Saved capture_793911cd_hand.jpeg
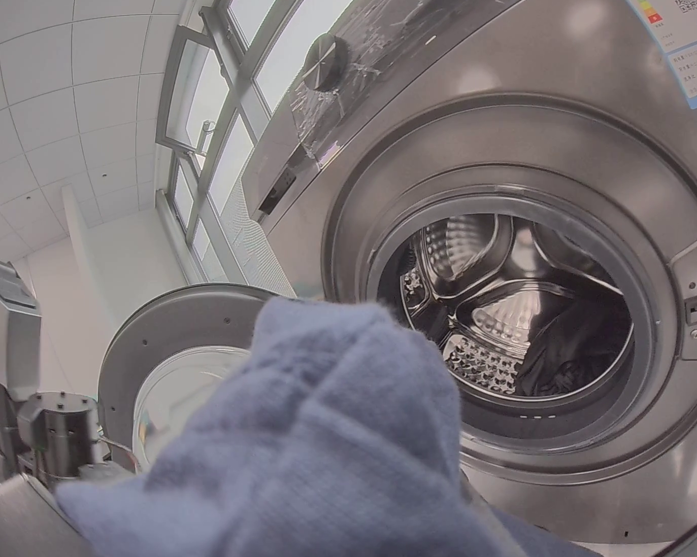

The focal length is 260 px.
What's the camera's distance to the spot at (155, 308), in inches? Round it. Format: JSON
{"value_in": 13}
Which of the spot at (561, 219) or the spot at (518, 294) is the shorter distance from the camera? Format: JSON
{"value": "spot at (561, 219)"}
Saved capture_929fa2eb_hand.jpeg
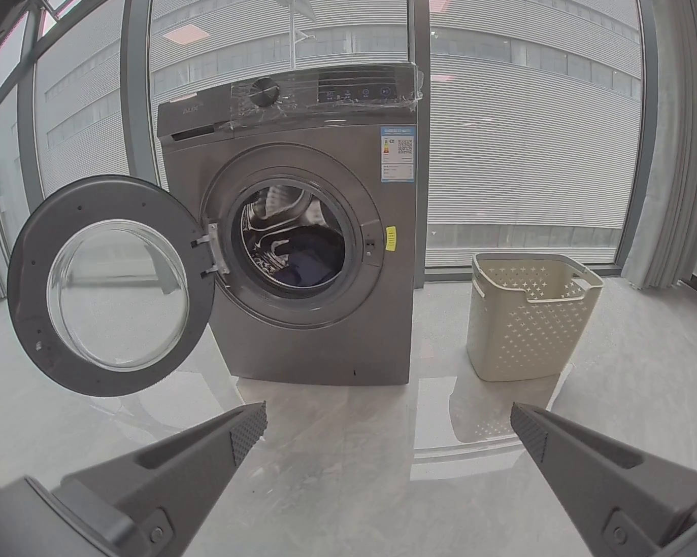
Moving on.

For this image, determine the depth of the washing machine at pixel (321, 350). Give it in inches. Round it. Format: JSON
{"value_in": 29}
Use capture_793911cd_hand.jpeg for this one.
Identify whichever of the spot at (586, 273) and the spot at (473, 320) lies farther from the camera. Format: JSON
{"value": "spot at (473, 320)"}
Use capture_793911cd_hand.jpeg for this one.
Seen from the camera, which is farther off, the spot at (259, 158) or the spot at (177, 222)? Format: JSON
{"value": "spot at (177, 222)"}
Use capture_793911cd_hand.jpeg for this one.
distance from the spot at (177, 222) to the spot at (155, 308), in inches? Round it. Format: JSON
{"value_in": 143}
